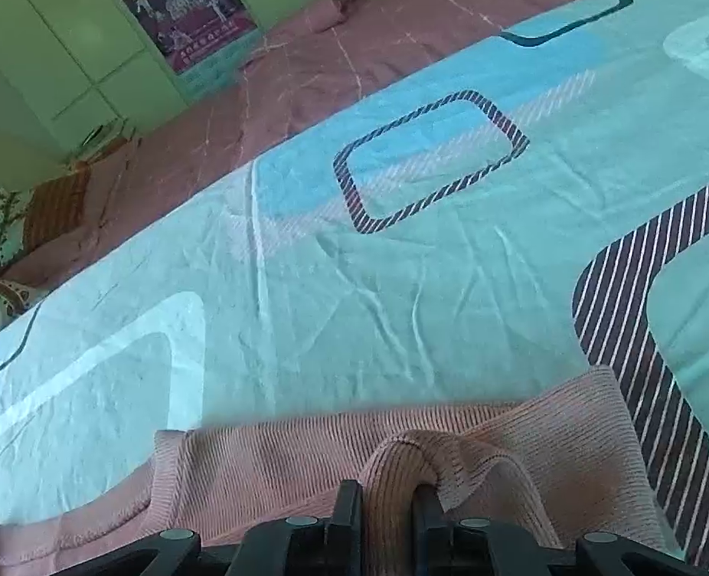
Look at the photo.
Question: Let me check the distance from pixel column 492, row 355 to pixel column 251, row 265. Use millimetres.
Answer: Roughly 167 millimetres in a straight line.

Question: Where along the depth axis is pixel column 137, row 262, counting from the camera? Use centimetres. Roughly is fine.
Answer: The camera is 42 centimetres from pixel column 137, row 262.

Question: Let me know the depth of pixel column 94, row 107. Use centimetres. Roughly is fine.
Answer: It's roughly 216 centimetres from the lens.

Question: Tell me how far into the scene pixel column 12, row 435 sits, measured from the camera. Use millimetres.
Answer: About 350 millimetres.

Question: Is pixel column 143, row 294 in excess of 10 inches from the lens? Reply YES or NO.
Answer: YES.

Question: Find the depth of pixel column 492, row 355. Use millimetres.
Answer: Pixel column 492, row 355 sits about 212 millimetres away.

